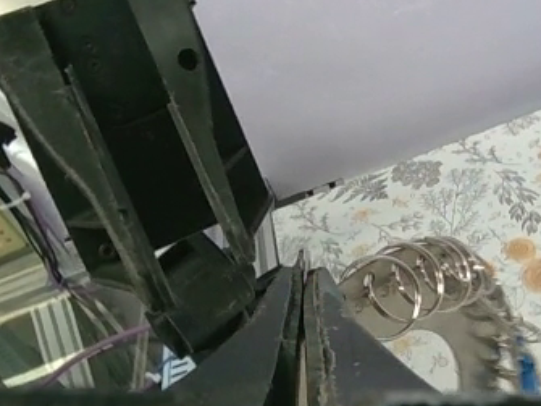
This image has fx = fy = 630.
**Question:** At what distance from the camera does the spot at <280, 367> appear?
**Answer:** 8.7 cm

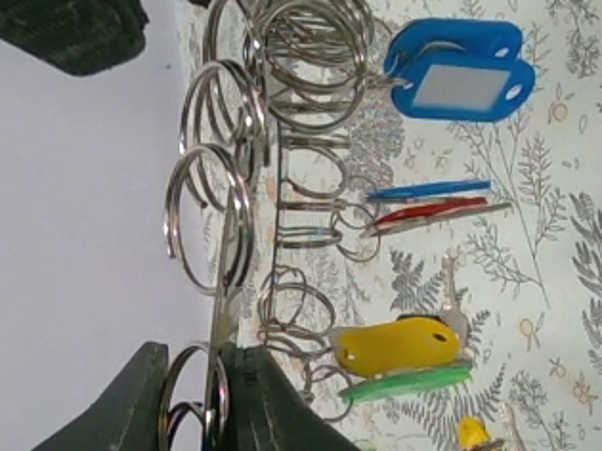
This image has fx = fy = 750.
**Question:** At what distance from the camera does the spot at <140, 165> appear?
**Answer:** 75.6 cm

